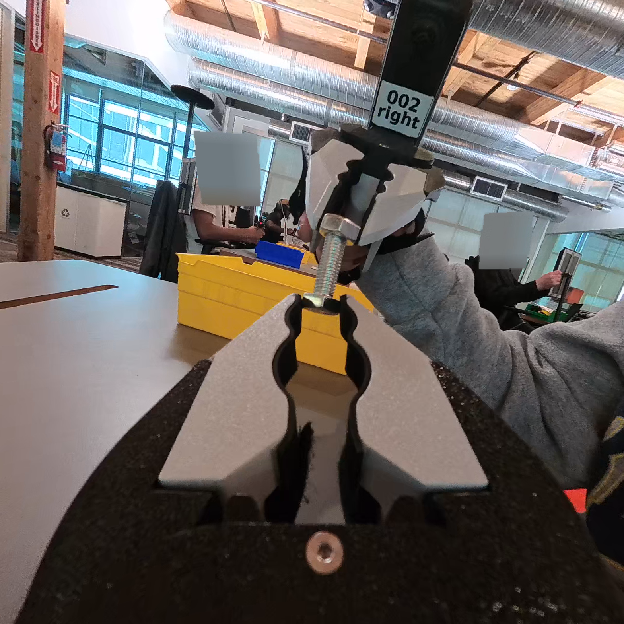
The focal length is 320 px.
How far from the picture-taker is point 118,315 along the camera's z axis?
0.46 meters

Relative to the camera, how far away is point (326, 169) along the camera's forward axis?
17.1cm

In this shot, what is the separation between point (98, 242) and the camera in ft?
13.41

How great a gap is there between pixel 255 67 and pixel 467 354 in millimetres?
5318

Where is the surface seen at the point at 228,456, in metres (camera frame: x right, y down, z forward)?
(-0.017, 0.031, 0.067)

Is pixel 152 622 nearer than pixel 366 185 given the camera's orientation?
Yes

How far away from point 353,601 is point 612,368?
35.1 cm

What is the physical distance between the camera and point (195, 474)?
63 mm

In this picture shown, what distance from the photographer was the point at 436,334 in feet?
0.94

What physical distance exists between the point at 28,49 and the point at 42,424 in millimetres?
3977

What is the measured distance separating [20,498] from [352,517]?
181mm

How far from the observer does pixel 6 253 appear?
10.627 ft

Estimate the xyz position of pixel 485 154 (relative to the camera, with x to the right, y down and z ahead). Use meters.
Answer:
(2.650, -2.367, 4.890)

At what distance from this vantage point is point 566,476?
0.28 metres

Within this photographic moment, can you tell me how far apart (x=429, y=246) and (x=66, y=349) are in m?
0.36

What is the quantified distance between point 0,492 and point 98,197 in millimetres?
4697

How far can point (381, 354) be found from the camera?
0.317 feet

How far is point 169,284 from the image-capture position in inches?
29.05

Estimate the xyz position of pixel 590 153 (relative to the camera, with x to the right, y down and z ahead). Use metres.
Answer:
(3.816, -2.146, 4.359)
